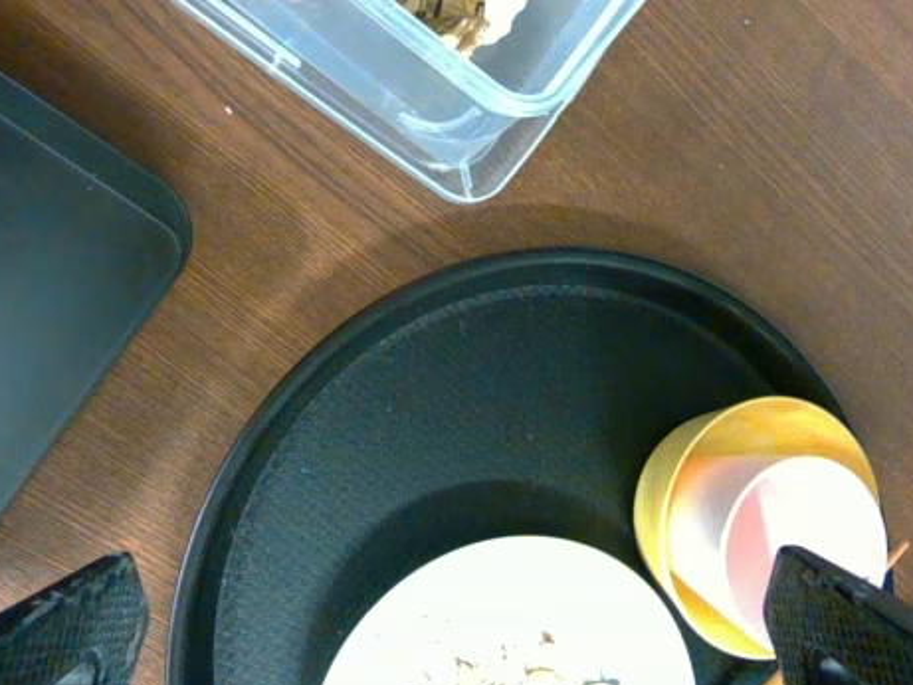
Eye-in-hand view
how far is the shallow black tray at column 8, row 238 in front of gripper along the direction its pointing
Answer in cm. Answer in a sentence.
The along-axis distance from the fingertips to the shallow black tray at column 8, row 238 works out to 18.4 cm.
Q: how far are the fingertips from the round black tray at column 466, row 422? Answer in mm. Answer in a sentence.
From the end effector fingertips to the round black tray at column 466, row 422 it is 213 mm.
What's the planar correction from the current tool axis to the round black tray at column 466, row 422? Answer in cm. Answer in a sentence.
To line the gripper up with the round black tray at column 466, row 422 in its own frame, it should move 0.3 cm to the right and 9.1 cm down.
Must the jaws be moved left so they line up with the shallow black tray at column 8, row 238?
Yes
